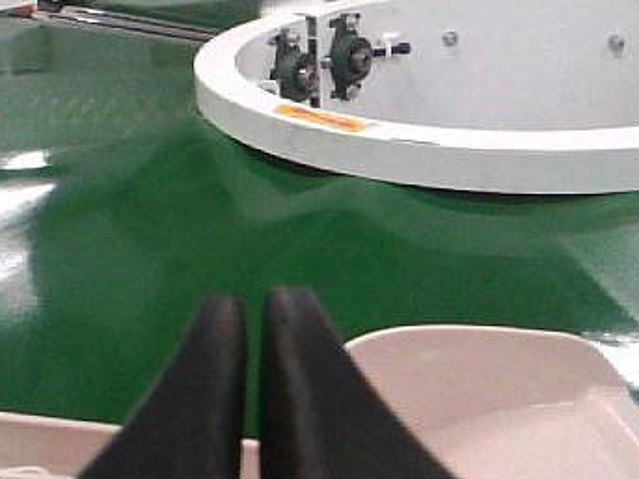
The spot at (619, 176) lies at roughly 24.7 in from the camera.
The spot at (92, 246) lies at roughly 22.8 in from the camera.
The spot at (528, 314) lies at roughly 19.7 in from the camera.
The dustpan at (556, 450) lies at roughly 15.5 in from the camera.
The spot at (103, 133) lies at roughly 30.6 in from the camera.
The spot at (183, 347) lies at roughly 3.9 in from the camera.
